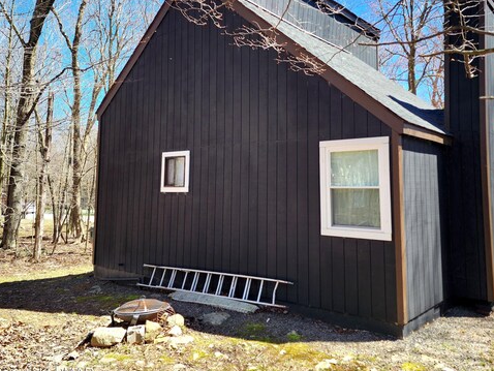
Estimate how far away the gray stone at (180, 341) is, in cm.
444.9
